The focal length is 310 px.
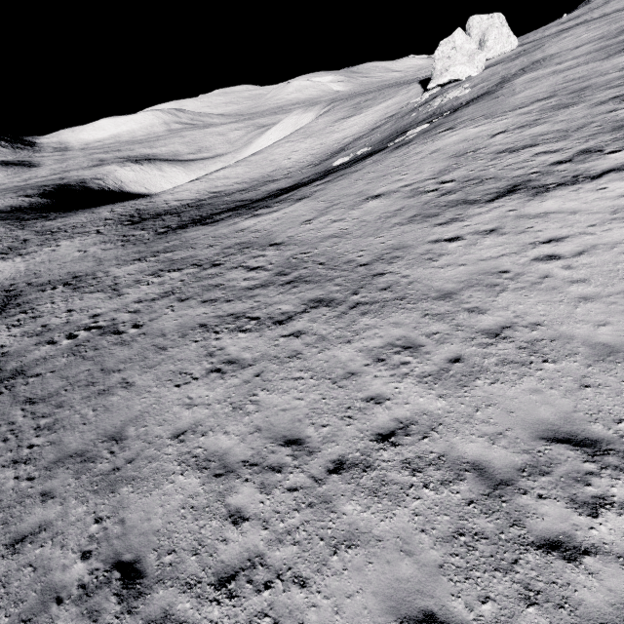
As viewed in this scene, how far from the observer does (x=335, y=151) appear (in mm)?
45594

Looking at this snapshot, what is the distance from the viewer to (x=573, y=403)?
21.1 feet

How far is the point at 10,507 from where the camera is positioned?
27.6ft

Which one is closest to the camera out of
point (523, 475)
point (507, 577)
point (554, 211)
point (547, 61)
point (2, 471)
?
point (507, 577)

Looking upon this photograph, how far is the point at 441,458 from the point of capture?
641 cm

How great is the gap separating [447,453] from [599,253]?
7.91m

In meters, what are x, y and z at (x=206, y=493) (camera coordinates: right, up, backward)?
(-2.47, -4.25, -7.29)

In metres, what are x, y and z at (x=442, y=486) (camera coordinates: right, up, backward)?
(2.51, -3.35, -6.01)

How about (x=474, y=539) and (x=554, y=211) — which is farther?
(x=554, y=211)

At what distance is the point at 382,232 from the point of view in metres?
15.0

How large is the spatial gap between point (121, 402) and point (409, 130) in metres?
34.9

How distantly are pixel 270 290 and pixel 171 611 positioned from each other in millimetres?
10829

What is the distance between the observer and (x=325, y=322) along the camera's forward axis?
11.1m

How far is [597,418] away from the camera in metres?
6.08

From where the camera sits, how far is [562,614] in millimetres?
4336

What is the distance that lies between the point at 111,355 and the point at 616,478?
1625 centimetres

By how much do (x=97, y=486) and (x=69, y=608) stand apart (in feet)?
8.69

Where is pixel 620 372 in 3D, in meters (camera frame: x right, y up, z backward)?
(6.53, -1.29, -6.60)

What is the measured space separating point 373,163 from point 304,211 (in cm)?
791

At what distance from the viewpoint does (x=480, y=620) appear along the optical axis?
14.8ft

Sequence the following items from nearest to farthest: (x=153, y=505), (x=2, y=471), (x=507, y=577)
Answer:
(x=507, y=577) → (x=153, y=505) → (x=2, y=471)

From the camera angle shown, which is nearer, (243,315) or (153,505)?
(153,505)

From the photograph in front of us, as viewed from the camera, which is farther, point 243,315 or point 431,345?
point 243,315
